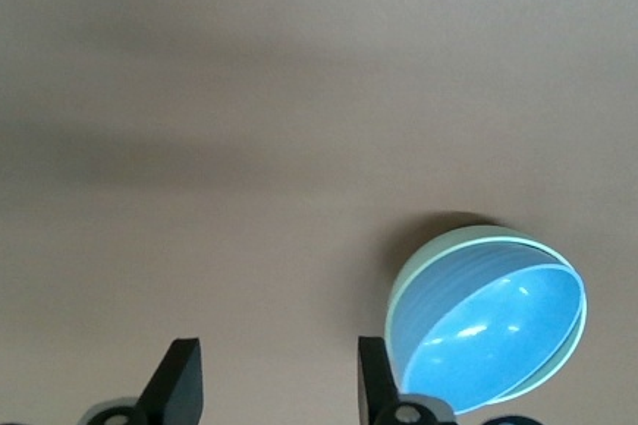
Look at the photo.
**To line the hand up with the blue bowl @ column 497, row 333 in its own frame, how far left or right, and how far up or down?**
right: 137 millimeters, down: 84 millimeters

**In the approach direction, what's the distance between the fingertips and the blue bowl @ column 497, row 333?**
about 224 millimeters

